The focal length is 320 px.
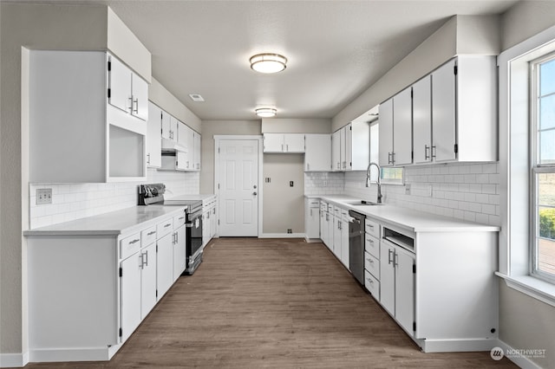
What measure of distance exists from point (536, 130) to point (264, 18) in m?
2.14

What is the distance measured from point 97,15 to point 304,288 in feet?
10.7

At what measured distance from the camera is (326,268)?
15.1 feet

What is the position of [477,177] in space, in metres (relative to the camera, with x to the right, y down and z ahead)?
(1.65, -0.06, 2.66)

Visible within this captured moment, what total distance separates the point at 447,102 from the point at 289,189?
15.1 ft

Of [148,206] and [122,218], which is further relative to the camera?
[148,206]

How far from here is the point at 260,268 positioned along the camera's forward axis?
4.59 meters

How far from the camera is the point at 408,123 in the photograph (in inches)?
125

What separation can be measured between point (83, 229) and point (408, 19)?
114 inches

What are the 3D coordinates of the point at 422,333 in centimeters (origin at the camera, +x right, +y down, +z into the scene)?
(107, 110, 238)

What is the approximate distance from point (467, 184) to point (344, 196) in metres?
3.65

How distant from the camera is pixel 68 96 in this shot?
2330mm

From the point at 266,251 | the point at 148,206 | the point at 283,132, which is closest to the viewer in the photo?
the point at 148,206

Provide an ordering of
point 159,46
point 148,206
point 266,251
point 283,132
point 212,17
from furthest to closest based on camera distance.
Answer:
1. point 283,132
2. point 266,251
3. point 148,206
4. point 159,46
5. point 212,17

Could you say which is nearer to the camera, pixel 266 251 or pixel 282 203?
pixel 266 251

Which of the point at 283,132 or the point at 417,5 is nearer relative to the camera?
the point at 417,5

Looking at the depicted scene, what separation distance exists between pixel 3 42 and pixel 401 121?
338 cm

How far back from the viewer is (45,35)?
2293 millimetres

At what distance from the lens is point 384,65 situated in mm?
3557

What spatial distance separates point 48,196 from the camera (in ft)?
8.08

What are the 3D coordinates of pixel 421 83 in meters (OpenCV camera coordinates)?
(1.31, -0.92, 2.92)

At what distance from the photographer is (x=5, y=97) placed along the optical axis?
2213 mm

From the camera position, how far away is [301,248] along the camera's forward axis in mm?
5891
